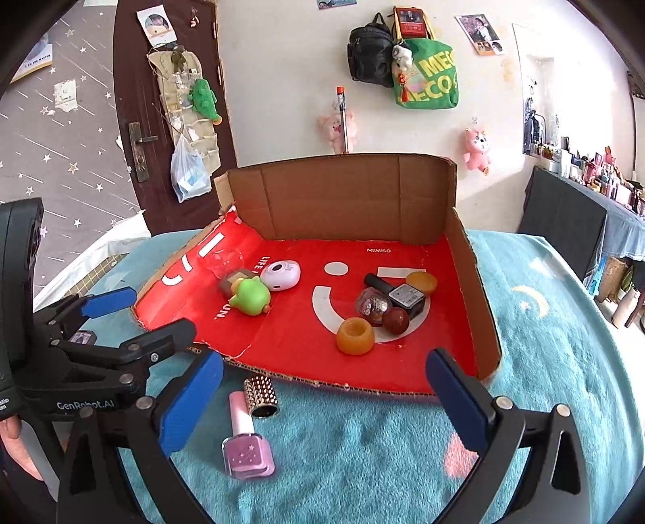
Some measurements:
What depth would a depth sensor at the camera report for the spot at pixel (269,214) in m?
0.401m
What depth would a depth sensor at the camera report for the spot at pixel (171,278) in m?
0.287m
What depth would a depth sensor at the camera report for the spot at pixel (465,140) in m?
1.023m
